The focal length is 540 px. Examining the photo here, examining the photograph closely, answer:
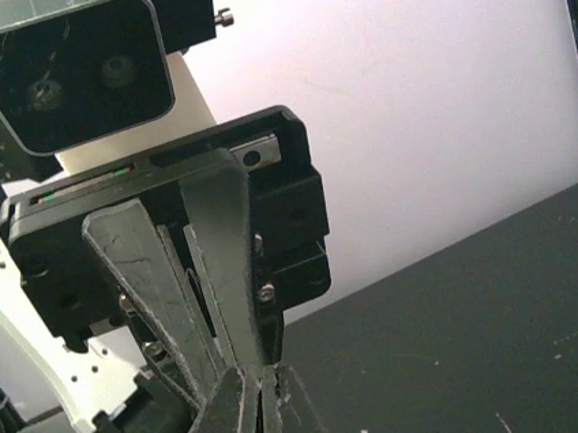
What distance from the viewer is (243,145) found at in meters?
0.172

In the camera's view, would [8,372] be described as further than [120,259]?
Yes

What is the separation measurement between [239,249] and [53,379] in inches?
14.60

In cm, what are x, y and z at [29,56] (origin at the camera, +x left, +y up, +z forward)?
(5.7, 3.5, 11.2)

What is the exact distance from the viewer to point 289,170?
0.590ft

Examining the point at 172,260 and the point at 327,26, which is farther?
the point at 327,26

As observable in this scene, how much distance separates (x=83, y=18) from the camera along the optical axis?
0.362ft

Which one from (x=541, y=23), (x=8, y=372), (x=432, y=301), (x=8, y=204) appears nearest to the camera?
(x=8, y=204)

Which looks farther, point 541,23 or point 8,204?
point 541,23

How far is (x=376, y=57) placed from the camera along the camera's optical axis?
0.755 metres

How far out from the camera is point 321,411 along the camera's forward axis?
71 mm

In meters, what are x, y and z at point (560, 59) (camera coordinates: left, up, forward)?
(-0.410, 0.239, 0.835)

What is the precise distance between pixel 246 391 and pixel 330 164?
71.0cm

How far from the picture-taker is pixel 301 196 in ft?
0.598

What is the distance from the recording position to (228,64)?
0.702 meters

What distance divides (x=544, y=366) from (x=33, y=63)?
545mm

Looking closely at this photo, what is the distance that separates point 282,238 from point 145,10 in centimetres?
9.4

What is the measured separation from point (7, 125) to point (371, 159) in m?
0.702

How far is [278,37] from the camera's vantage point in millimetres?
710

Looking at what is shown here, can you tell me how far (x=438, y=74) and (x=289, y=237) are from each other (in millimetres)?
673

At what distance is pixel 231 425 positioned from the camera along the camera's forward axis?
0.228ft

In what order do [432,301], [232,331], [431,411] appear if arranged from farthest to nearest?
[432,301]
[431,411]
[232,331]

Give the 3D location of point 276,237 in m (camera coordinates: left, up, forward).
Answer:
(0.005, -0.007, 0.185)
